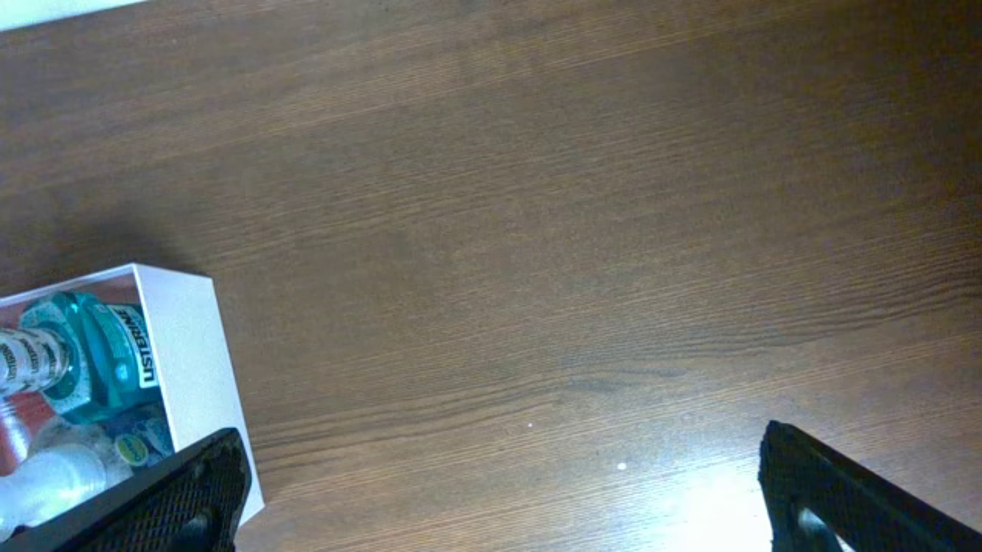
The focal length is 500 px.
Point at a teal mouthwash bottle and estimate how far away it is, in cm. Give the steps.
Location: (77, 354)
Edge pixels: (80, 293), (80, 422)
Apparent span = 422 - 293 = 129 px
Physical span: about 7.5 cm
Depth = focal length * physical span / apparent span = 500 * 7.5 / 129 = 29.1 cm
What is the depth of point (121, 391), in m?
0.293
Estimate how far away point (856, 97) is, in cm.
43.2
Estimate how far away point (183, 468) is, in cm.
7.5
